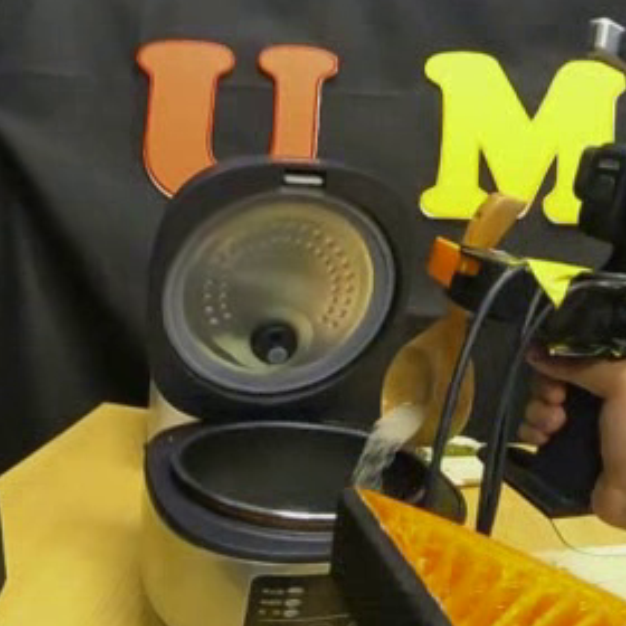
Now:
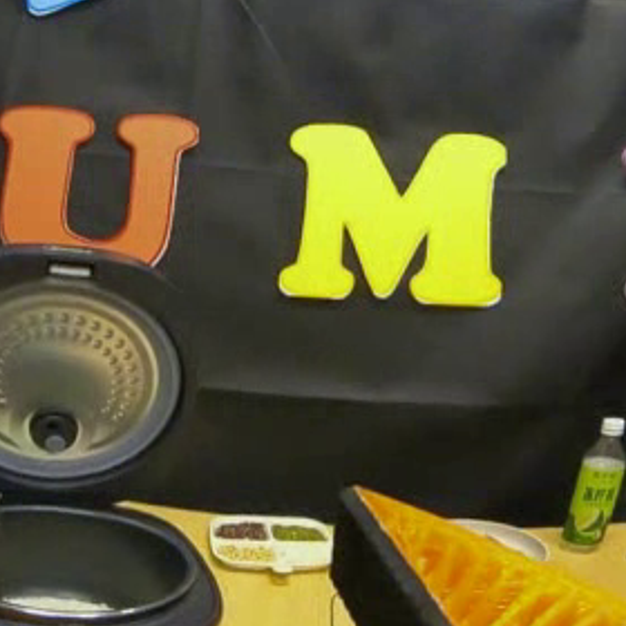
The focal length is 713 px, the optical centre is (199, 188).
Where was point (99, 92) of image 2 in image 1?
[236, 26]
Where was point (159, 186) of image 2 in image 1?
[303, 114]
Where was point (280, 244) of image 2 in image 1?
[421, 167]
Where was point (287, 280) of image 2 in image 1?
[428, 202]
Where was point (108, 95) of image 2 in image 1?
[245, 28]
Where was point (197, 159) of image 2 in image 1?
[338, 87]
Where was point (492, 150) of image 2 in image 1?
[612, 77]
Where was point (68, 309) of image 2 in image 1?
[296, 220]
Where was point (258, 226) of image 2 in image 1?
[399, 150]
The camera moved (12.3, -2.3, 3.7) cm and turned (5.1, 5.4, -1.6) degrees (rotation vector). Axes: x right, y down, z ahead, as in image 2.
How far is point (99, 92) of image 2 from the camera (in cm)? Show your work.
In image 1: (236, 26)
Lens distortion: too large to triangulate
Depth ~ 115.0 cm
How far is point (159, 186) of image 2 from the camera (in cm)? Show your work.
In image 1: (303, 114)
Lens distortion: too large to triangulate
Depth ~ 111.3 cm
